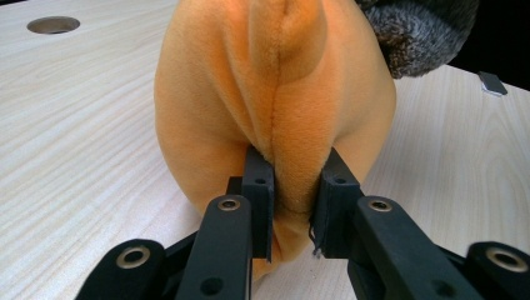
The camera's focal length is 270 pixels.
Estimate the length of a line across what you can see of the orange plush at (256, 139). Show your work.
Real size ~ 9.4 cm
Opposite edges: (159, 139), (384, 139)
Size in the image = 384 - 159 = 225 px
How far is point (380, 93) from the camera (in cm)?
10.0
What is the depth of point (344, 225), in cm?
7.8
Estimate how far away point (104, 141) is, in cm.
19.0
